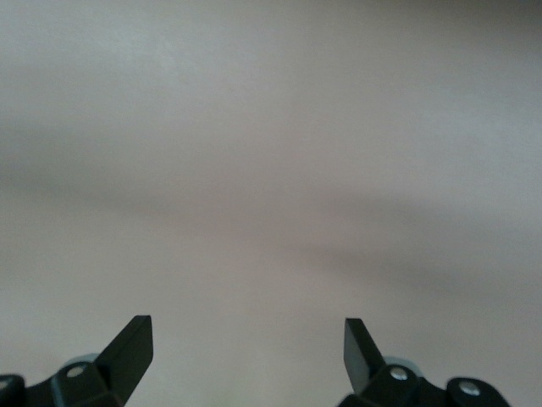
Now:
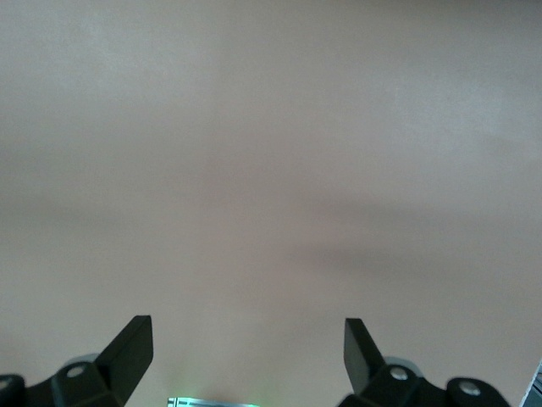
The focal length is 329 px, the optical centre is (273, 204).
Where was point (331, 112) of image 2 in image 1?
[409, 155]
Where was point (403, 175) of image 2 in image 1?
[485, 227]
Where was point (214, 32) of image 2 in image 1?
[288, 65]
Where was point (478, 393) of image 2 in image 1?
on the gripper
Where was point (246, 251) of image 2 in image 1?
[301, 296]
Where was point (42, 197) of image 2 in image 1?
[97, 224]
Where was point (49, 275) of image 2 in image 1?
[97, 303]
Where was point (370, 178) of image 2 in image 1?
[446, 229]
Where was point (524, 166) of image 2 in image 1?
out of view
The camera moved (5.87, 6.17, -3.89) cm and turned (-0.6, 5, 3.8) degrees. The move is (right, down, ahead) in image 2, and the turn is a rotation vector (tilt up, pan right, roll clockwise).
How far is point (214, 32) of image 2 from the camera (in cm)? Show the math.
Match in image 1: (288, 65)
Lens distortion: small
With the camera's turn undone = (288, 65) rotated by (0.6, -5, -3.8) degrees = (250, 61)
Disparity in x = 250 - 214 = 36 px
Pixels from centre = 250 - 273 = -23 px
Depth = (focal length * move right - pixels from centre * move ahead) / disparity = (329 * 5.87 - (-23) * (-3.89)) / 36 = (1931.23 - 89.47) / 36 = 1841.76 / 36 = 51.2 cm
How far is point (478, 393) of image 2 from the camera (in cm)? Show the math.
Match in image 1: it moves with the camera, so can't triangulate
Depth ~ 9.3 cm
